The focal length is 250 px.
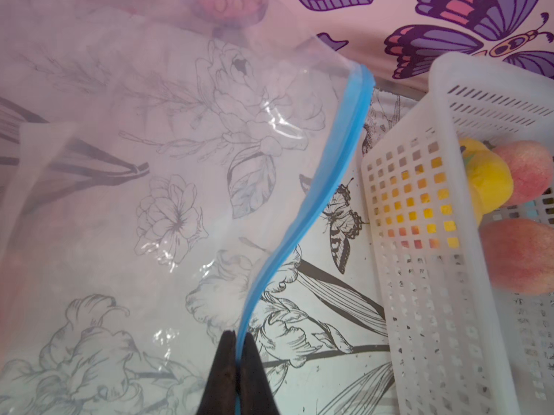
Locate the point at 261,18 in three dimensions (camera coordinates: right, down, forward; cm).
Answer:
(-1.8, -18.5, 25.6)

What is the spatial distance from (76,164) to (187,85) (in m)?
0.109

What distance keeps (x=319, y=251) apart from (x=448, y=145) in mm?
123

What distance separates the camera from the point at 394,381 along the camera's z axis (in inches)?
10.13

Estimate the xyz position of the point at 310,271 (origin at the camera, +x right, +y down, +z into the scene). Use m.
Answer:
(0.029, 0.055, 0.235)

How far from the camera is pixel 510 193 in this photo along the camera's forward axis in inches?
10.62

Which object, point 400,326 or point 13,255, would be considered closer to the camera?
point 13,255

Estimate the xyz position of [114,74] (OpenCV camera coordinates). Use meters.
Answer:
(-0.129, -0.099, 0.177)

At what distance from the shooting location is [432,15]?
28.8 cm

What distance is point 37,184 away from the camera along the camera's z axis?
0.141 meters

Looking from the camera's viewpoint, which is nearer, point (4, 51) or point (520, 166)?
point (4, 51)

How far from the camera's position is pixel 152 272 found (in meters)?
0.168

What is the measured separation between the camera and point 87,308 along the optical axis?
145 mm

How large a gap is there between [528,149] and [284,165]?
10.00 inches

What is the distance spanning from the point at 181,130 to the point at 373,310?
0.243m

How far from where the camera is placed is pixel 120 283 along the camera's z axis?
15.6 centimetres

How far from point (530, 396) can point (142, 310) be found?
441 mm

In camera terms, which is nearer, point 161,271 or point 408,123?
point 161,271

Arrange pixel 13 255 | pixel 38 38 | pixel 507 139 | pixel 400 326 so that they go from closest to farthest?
pixel 13 255 → pixel 38 38 → pixel 400 326 → pixel 507 139

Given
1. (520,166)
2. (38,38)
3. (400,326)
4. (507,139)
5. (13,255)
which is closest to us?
(13,255)

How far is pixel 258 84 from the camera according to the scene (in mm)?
244

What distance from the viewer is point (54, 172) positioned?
0.481ft
